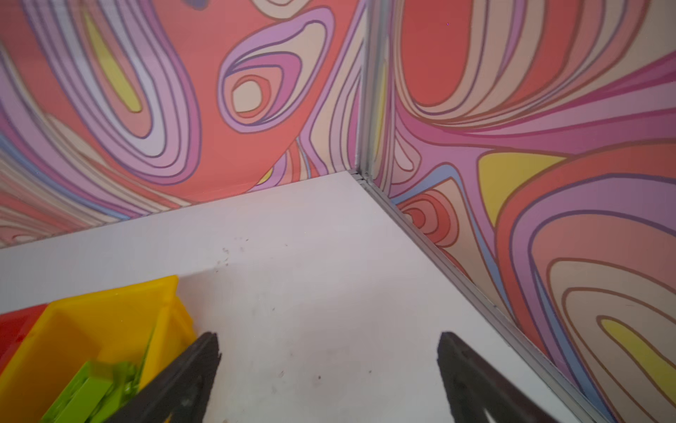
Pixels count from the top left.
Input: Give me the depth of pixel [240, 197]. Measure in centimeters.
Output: about 51.9 centimeters
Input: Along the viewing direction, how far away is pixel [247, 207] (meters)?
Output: about 0.493 meters
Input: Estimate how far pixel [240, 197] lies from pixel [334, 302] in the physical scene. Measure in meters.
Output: about 0.314 meters
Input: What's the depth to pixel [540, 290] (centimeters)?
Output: about 29.6 centimeters
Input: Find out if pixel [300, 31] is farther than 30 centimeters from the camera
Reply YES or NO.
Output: YES
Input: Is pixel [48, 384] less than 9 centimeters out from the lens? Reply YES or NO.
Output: NO
